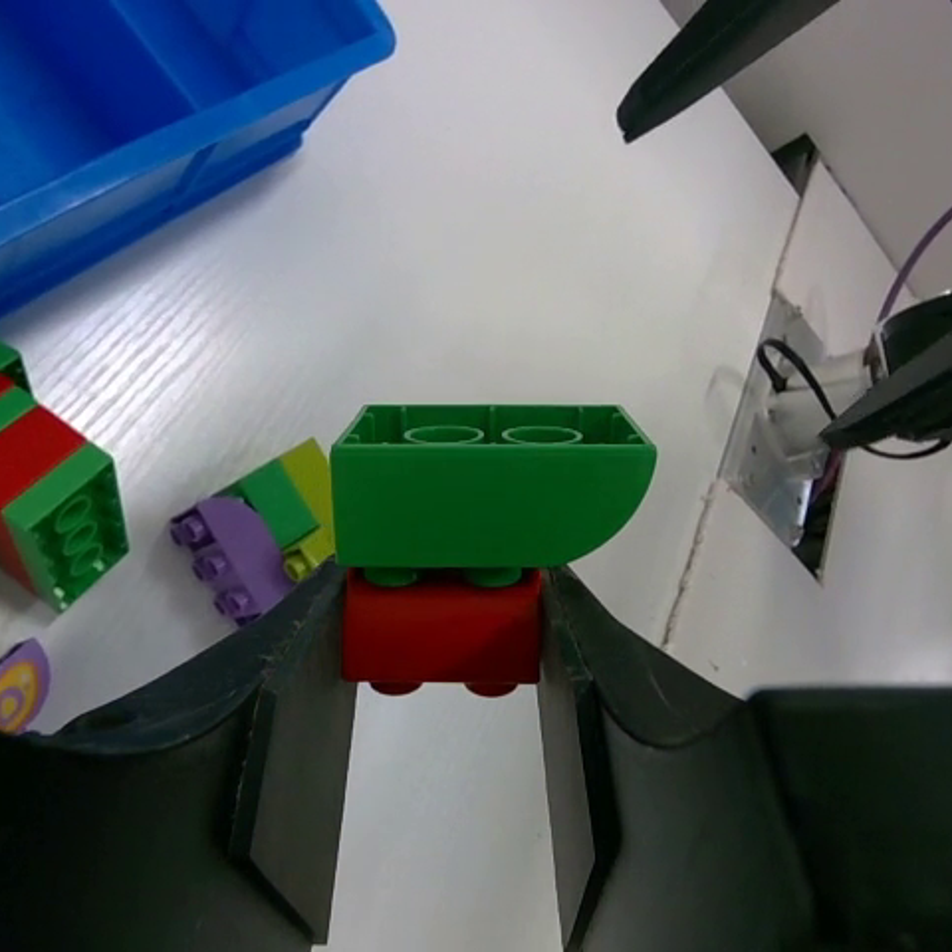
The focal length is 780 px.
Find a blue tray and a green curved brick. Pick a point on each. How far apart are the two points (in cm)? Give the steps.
Blue tray: pixel (22, 137), depth ≈ 29.7 cm
Green curved brick: pixel (488, 504), depth ≈ 11.5 cm
Gap across the image ≈ 22.4 cm
Depth gap = 29.7 − 11.5 = 18.2 cm
Total distance = √(gap across the image² + depth gap²) = √(22.4² + 18.2²) = 28.9 cm
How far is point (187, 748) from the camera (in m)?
0.061
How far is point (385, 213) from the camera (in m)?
0.404
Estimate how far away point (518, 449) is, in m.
0.113
